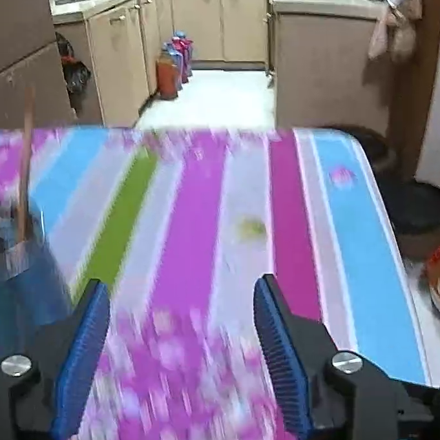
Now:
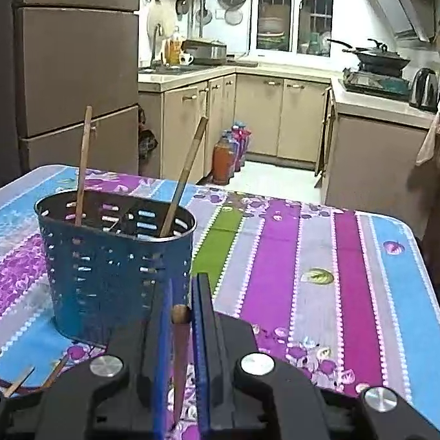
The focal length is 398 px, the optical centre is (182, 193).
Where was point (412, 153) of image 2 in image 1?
[363, 46]
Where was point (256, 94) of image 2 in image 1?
[193, 1]
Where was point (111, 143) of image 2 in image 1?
[33, 88]
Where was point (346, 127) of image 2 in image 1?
[288, 26]
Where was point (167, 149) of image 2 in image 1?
[102, 77]
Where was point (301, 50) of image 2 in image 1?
out of view
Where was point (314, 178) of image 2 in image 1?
[265, 78]
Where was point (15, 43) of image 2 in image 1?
out of view
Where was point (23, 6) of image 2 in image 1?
out of view
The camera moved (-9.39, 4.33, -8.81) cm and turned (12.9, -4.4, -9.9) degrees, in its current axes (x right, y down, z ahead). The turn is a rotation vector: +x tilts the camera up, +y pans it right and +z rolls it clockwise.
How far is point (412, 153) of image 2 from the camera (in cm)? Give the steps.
In image 1: (363, 46)
Lens distortion: too large to triangulate
Depth ≈ 150.4 cm
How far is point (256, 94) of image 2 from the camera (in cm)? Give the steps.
In image 1: (193, 1)
Lens distortion: too large to triangulate
Depth ≈ 311.7 cm
